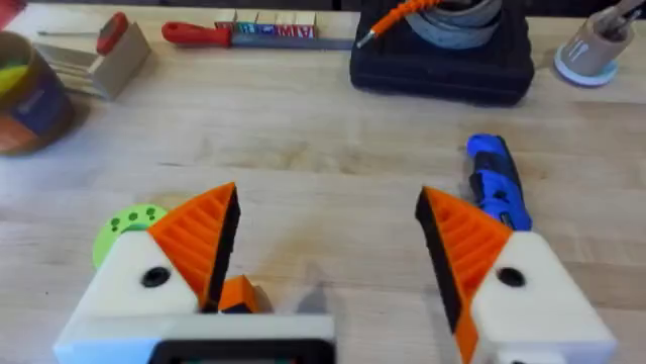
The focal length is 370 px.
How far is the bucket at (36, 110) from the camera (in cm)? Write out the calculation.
True size ≈ 12.1 cm
Edge pixels: (36, 52), (36, 149)
Size in the image = 149 - 52 = 97 px
Distance = focal length · true size / size in the image = 370 · 12.1 / 97 = 46.2 cm
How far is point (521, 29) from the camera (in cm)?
48.8
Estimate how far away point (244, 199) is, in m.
0.442
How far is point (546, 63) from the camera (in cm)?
54.2
